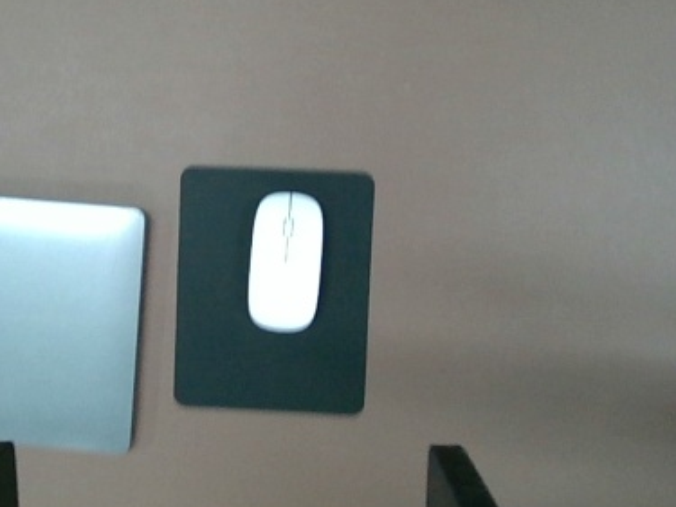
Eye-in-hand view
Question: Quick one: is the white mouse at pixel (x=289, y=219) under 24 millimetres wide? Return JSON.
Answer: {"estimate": false}

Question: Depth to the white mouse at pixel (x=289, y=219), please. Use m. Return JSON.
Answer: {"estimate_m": 0.586}

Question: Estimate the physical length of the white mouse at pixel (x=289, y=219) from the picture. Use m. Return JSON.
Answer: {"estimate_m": 0.119}

